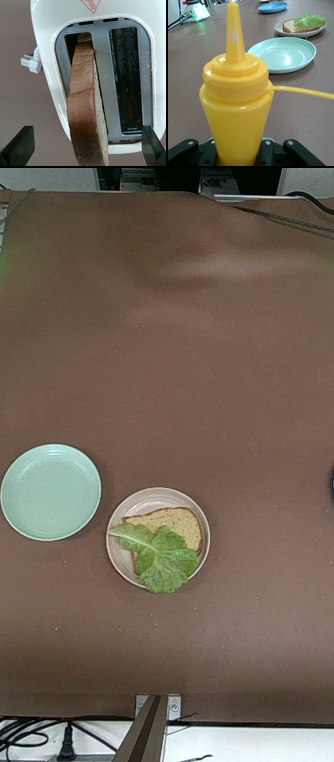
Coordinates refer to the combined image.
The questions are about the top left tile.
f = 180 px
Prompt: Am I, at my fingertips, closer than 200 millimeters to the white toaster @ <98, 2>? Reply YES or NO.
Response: YES

